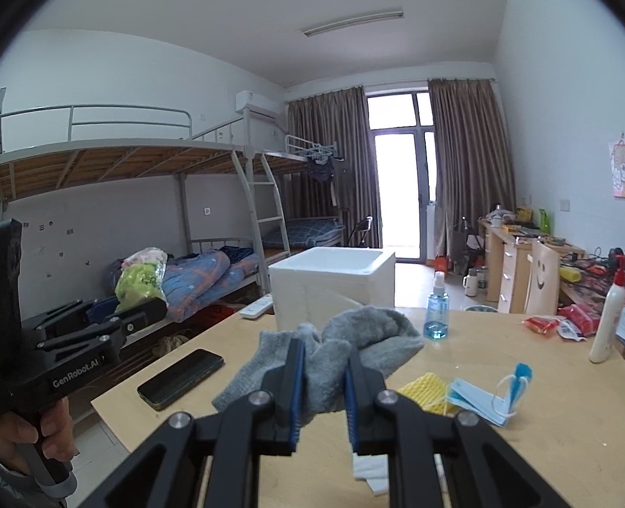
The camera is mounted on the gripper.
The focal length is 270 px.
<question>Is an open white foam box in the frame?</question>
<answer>Yes.</answer>
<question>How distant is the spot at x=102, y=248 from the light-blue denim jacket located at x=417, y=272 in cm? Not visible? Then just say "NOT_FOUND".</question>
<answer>NOT_FOUND</answer>
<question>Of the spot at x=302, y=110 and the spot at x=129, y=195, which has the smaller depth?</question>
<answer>The spot at x=129, y=195.</answer>
